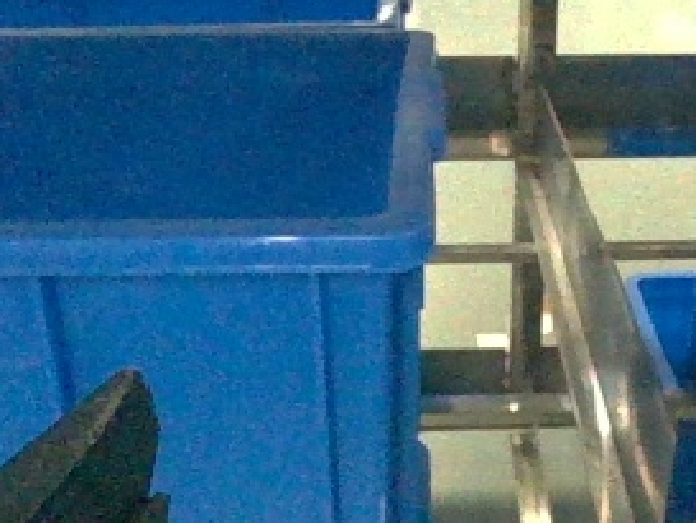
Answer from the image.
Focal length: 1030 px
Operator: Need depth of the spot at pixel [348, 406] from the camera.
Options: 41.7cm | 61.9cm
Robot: 41.7cm
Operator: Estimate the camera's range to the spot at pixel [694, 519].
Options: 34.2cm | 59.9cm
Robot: 34.2cm
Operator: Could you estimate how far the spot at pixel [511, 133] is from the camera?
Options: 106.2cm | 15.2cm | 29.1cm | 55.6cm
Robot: 106.2cm
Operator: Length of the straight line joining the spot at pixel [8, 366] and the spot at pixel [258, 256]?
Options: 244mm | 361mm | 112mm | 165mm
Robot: 112mm
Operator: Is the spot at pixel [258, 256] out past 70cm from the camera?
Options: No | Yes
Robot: No
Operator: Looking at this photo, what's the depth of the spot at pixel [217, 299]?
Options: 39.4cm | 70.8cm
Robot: 39.4cm
